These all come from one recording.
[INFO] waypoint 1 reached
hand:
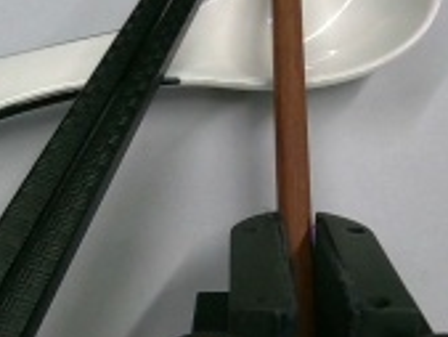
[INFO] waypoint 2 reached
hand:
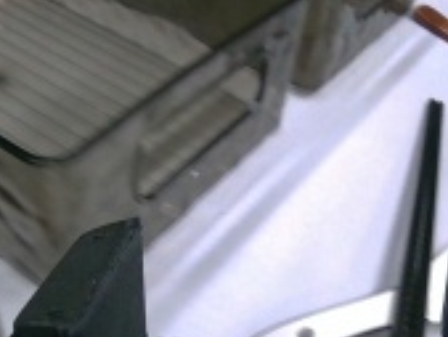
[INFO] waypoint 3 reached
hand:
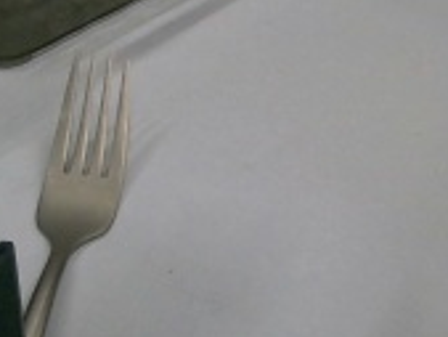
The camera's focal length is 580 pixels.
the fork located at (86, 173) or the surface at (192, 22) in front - The fork located at (86, 173).
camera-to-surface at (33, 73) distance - 9 inches.
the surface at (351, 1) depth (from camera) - 12 inches.
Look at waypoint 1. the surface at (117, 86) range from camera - 4 inches.
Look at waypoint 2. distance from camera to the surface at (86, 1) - 14 inches.
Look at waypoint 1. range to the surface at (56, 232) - 4 inches.
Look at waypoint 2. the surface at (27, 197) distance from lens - 7 inches.
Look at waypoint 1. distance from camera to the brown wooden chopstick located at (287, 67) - 4 inches.
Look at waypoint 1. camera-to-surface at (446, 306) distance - 5 inches.
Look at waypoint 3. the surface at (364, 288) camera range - 7 inches.
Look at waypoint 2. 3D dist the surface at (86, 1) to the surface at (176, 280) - 8 inches.
